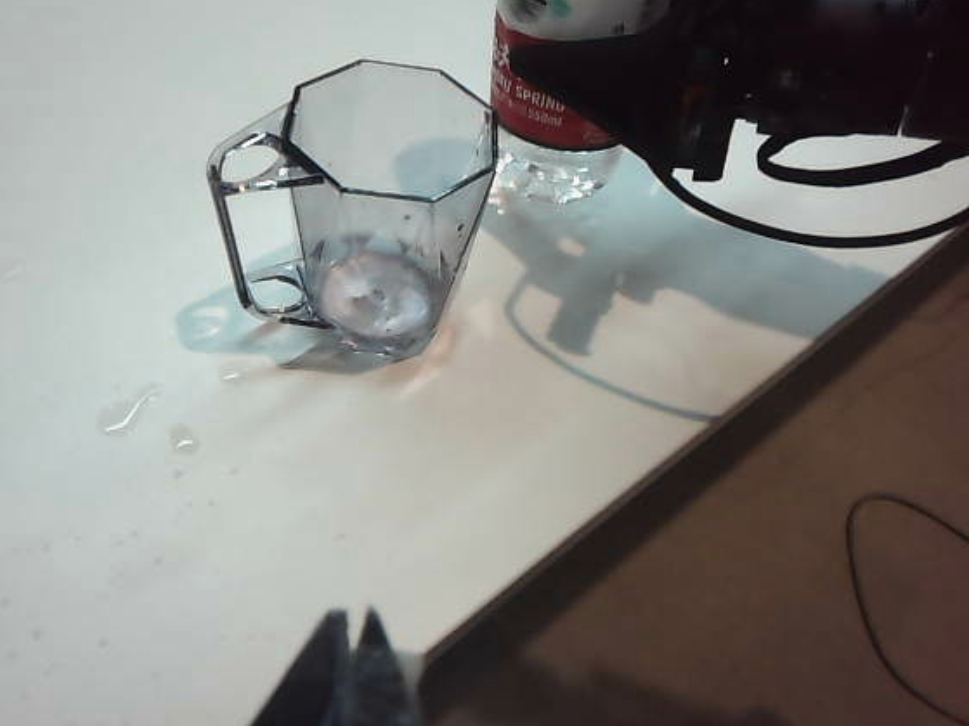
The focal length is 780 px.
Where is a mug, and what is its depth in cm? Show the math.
Position in the image: (382, 148)
Edge pixels: (300, 325), (385, 62)
Apparent size = √((385 − 300)² + (325 − 62)²) = 276 px
Real size ≈ 11.3 cm
Depth = focal length × real size ÷ apparent size = 780 × 11.3 ÷ 276 = 31.9 cm
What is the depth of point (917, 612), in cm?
88.6
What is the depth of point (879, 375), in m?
0.951
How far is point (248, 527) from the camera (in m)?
0.295
